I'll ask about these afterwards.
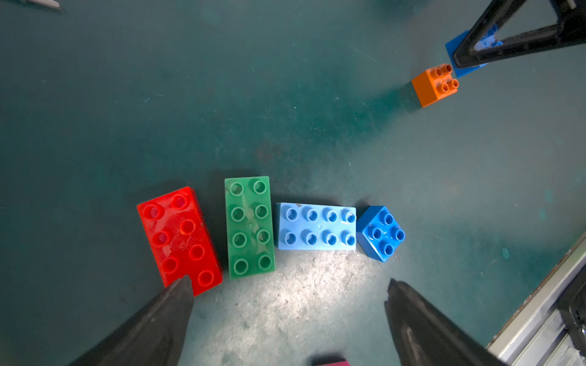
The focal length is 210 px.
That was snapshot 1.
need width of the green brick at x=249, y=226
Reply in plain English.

The true width of the green brick at x=249, y=226 is 1.2 inches.

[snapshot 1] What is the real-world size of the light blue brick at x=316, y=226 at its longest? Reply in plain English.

Judging from the image, the light blue brick at x=316, y=226 is about 2.5 inches long.

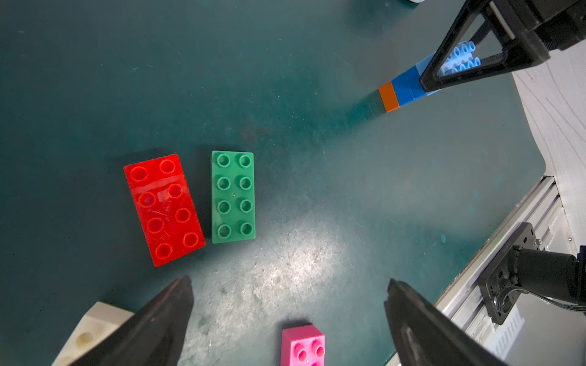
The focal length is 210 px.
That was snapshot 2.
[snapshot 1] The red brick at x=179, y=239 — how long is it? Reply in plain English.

At its longest, the red brick at x=179, y=239 measures roughly 2.4 inches.

